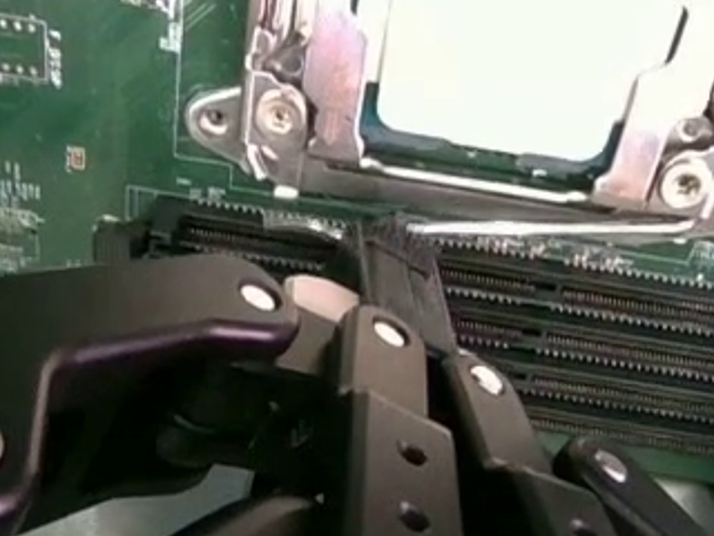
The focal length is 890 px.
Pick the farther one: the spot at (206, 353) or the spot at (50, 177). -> spot at (50, 177)
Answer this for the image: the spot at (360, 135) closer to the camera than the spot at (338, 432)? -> Nope.
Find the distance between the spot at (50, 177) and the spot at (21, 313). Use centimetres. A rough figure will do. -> 8
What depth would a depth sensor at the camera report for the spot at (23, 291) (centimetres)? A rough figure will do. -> 9
